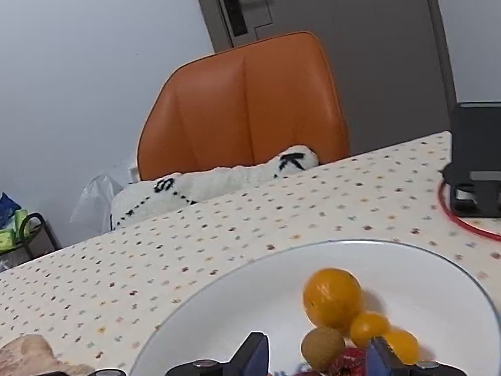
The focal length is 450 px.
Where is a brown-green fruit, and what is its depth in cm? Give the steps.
Pixel: (324, 343)
Edge pixels: (308, 362), (336, 329)
Span in pixels = sqrt((336 - 308)**2 + (362 - 329)**2) = 43 px
Physical span ~ 2.4 cm
Depth = focal length * physical span / span in pixels = 450 * 2.4 / 43 = 25.1 cm
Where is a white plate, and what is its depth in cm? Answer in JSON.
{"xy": [426, 295], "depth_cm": 25.5}
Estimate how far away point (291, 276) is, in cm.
30.2
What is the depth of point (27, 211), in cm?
167.9
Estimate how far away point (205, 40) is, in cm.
153.8
